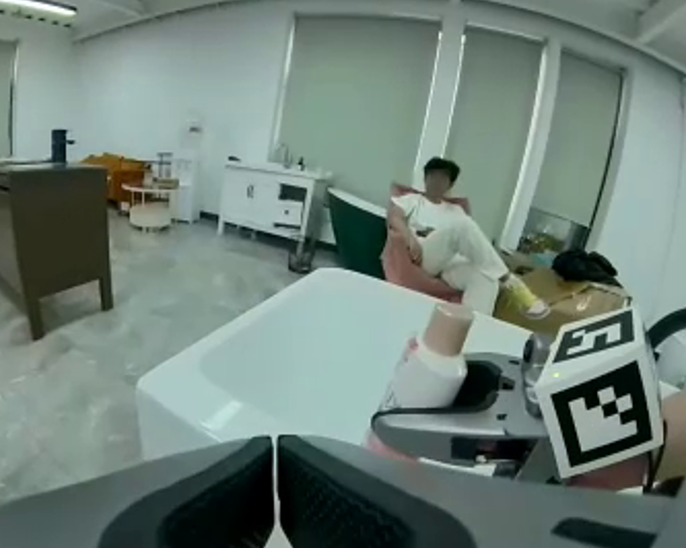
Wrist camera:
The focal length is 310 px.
Camera-wise, the surface at x=489, y=118 or the surface at x=221, y=419, which is closer?
The surface at x=221, y=419
Estimate the distance from the camera to the surface at x=443, y=101. In metres, please.
2.84 m
How far apart are the surface at x=470, y=190 and the surface at x=408, y=104 in real space, point to point in metres?
1.03 m
